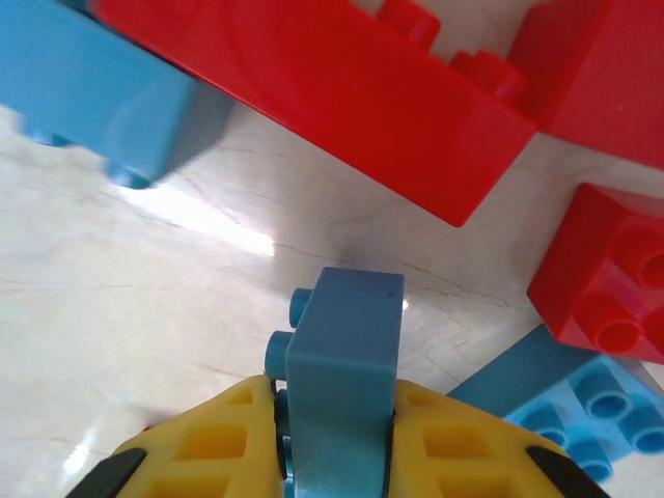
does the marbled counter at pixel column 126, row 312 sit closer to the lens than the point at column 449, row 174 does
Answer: no
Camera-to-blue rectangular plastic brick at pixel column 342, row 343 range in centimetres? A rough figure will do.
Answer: roughly 8 cm
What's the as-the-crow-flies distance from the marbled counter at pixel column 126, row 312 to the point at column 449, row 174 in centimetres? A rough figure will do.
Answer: roughly 10 cm
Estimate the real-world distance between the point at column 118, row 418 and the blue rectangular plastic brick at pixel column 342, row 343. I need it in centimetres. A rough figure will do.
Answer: roughly 11 cm
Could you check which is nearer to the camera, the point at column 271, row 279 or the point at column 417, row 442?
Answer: the point at column 417, row 442
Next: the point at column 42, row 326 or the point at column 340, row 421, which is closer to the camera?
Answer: the point at column 340, row 421
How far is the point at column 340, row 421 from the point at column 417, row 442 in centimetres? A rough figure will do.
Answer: roughly 2 cm
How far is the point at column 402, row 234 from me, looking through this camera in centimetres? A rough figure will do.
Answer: roughly 10 cm
